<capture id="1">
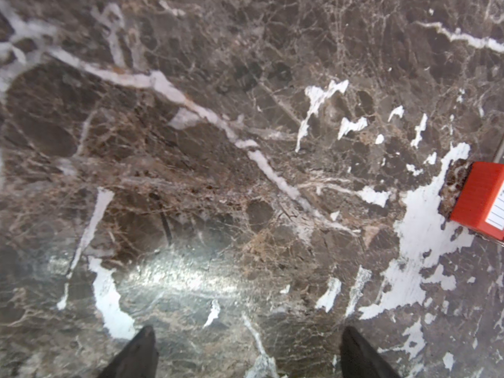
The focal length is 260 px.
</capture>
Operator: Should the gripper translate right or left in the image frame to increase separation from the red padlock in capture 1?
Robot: Left.
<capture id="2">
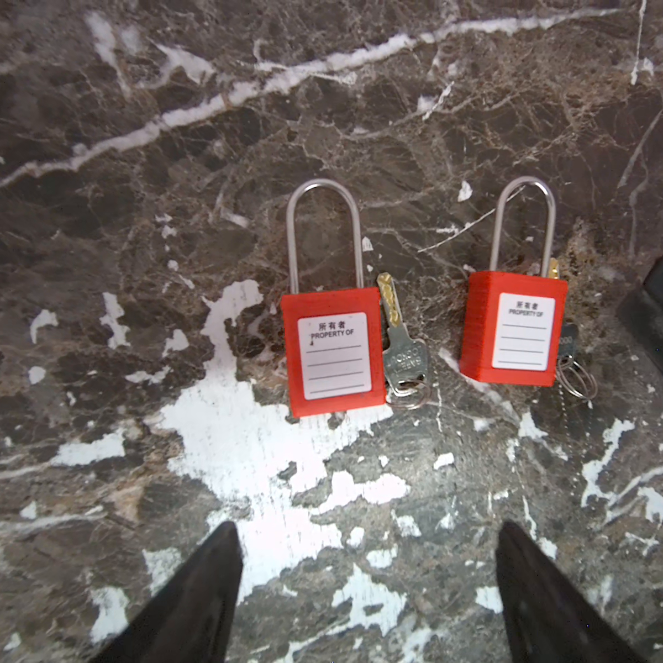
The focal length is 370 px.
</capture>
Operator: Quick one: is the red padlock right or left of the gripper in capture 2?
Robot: Right.
